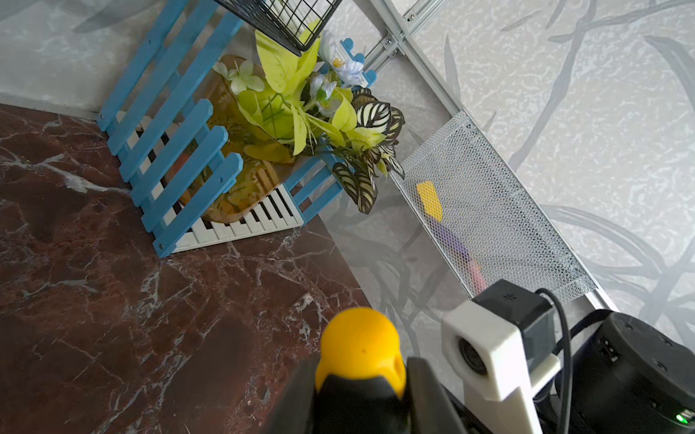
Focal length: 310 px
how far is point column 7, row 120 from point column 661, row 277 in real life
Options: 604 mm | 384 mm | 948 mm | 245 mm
948 mm
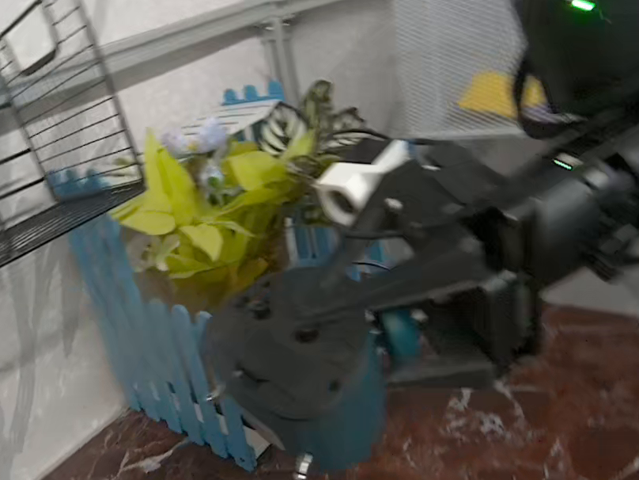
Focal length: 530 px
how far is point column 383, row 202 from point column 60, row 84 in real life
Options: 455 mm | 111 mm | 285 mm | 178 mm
455 mm
